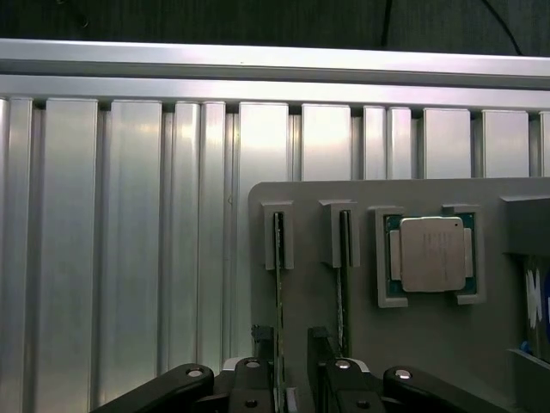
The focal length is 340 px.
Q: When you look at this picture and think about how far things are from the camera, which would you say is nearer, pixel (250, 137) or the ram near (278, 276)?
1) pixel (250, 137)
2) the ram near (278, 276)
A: 2
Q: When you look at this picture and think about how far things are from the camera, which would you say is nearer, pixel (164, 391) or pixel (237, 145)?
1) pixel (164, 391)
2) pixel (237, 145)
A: 1
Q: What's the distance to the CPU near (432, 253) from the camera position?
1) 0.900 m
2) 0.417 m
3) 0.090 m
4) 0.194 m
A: 4
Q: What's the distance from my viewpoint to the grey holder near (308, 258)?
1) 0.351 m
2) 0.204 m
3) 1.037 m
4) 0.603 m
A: 2
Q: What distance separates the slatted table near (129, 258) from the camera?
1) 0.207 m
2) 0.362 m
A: 1
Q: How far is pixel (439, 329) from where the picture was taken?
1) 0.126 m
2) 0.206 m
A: 2
